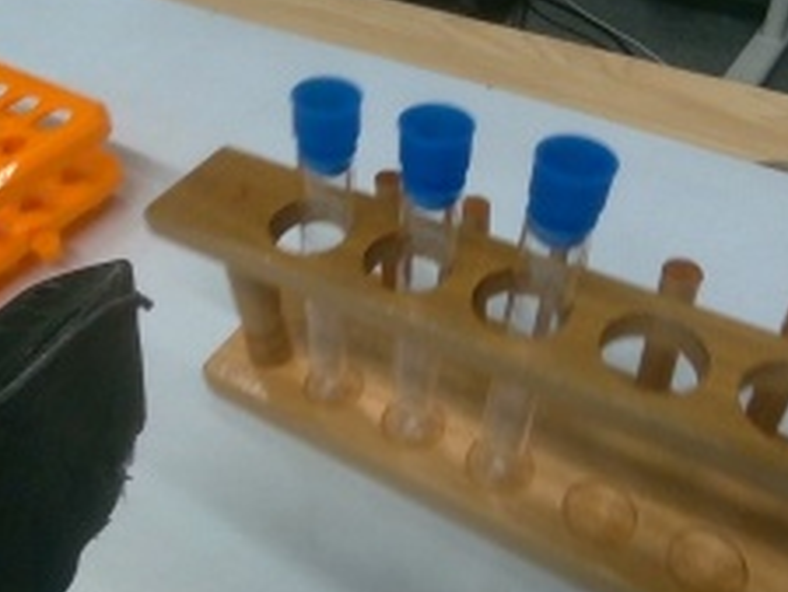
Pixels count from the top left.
- If a tool must reach the blue-capped test tube at (572,173) from the side not facing the blue cap at (436,124), is that right or left, from the camera's view?
= right
- If the arm picks up objects in order from the left of the image to the right, which does it grab first, the blue-capped test tube at (572,173) or the blue cap at (436,124)?
= the blue cap
